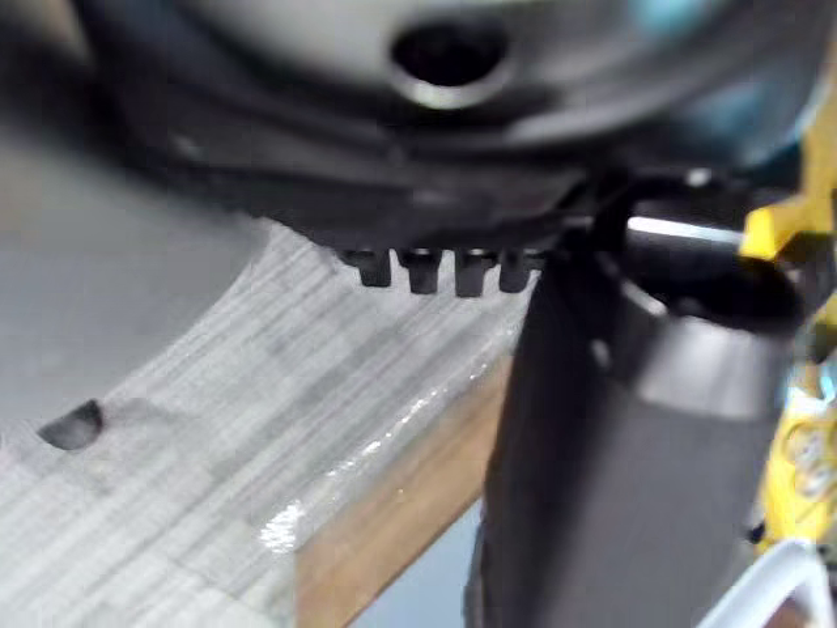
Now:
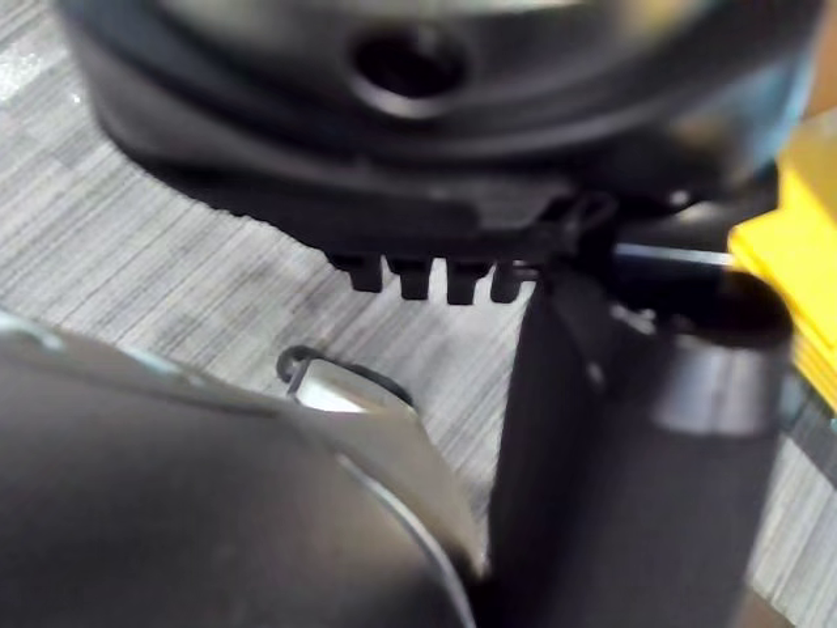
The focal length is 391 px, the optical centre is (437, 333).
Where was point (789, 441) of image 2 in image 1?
hidden
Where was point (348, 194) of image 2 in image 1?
on the gripper
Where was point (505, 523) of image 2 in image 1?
on the gripper
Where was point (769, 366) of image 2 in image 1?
on the gripper
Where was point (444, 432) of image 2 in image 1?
[388, 322]
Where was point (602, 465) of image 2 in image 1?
on the gripper
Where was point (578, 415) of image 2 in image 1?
on the gripper
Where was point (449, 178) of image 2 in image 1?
on the gripper
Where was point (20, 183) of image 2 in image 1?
out of view
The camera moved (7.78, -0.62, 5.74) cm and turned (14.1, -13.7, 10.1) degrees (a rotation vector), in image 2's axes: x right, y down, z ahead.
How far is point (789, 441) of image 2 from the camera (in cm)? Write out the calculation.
Match in image 1: hidden, so can't triangulate
Depth by eye ≈ 73.3 cm
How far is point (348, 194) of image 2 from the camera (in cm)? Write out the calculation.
Match in image 1: it moves with the camera, so can't triangulate
Depth by eye ≈ 5.5 cm
